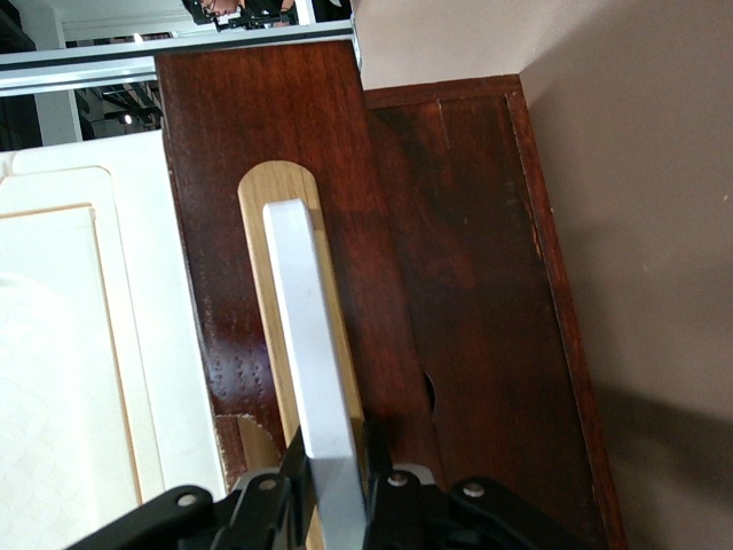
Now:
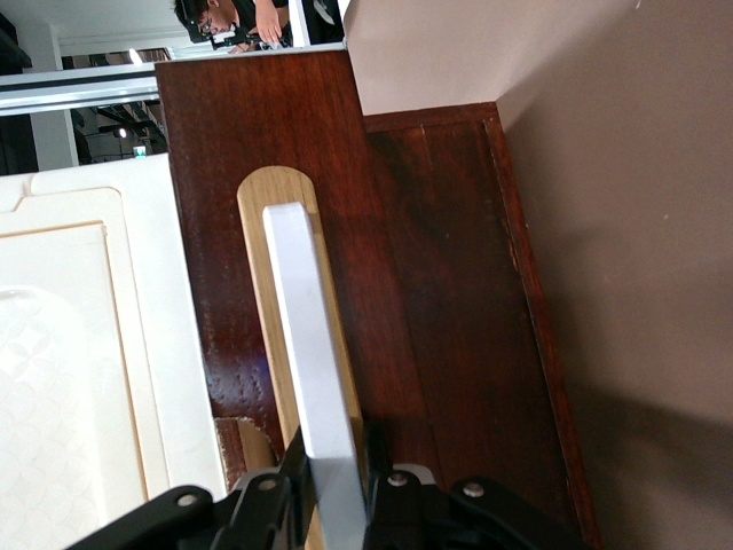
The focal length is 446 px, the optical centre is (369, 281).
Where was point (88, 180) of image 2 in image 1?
[76, 158]
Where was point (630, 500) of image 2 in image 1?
[666, 511]
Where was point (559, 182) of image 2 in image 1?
[592, 161]
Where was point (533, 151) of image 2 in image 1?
[561, 127]
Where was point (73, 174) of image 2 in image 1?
[60, 152]
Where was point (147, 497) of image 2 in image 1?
[141, 501]
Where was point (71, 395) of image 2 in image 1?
[59, 392]
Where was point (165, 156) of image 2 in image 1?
[158, 135]
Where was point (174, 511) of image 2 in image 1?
on the gripper
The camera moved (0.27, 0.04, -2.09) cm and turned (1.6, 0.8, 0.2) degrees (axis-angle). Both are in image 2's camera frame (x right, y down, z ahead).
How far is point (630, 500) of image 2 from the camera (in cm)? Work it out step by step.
Same point in image 1: (666, 511)
Lens distortion: small
Without the rotation = (666, 511) rotated by (-1.6, -0.8, -0.2) degrees = (662, 524)
Shift in x = 662 - 630 = 32 px
Pixels from centre = 662 - 369 = 293 px
Depth = (focal length * move right - pixels from centre * move ahead) / shift = (446 * 0.27 - 293 * (-2.09)) / 32 = (120.42 - (-612.37)) / 32 = 732.79 / 32 = 22.9 cm
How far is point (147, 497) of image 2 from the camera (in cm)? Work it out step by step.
Same point in image 1: (141, 501)
Lens distortion: small
Without the rotation = (141, 501) rotated by (-1.6, -0.8, -0.2) degrees = (131, 519)
Shift in y = 519 - 497 = 22 px
Pixels from centre = 519 - 281 = 238 px
Depth = (focal length * move down - pixels from centre * move ahead) / shift = (446 * 0.04 - 238 * (-2.09)) / 22 = (17.84 - (-497.42)) / 22 = 515.26 / 22 = 23.4 cm
